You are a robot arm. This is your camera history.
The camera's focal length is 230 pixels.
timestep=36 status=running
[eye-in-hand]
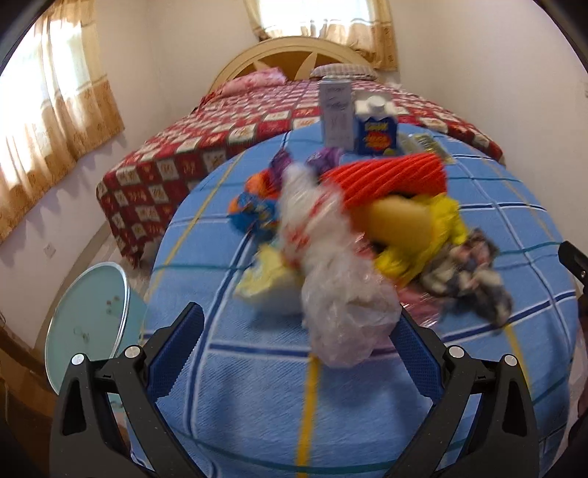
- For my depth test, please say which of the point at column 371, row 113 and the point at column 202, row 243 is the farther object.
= point at column 371, row 113
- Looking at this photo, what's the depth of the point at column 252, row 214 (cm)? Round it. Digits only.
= 16
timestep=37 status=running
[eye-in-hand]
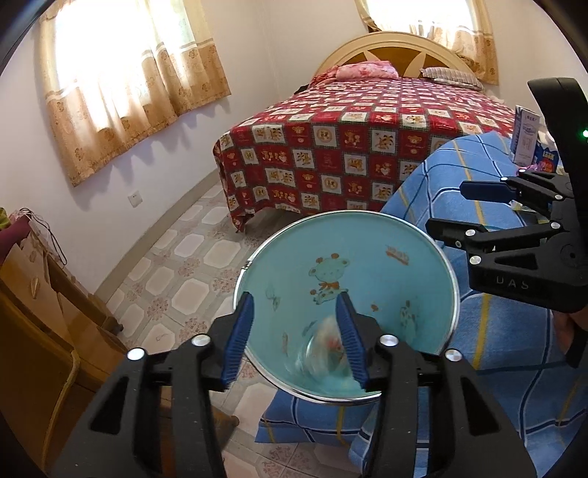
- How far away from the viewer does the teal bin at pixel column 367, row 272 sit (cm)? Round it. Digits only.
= 33
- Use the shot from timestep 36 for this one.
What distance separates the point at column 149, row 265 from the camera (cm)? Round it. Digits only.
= 111
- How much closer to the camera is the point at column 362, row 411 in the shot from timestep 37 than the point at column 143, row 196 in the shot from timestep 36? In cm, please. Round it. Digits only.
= 50
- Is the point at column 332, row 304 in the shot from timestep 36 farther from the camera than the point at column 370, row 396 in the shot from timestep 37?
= No
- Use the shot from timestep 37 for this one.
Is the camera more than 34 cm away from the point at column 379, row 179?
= Yes
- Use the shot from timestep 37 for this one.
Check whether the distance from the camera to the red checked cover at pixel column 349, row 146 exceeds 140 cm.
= No
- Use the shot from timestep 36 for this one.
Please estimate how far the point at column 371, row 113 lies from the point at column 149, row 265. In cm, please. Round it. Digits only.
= 130
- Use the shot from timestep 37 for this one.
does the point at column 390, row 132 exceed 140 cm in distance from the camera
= No
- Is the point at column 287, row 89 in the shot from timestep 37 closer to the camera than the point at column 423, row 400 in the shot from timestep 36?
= No
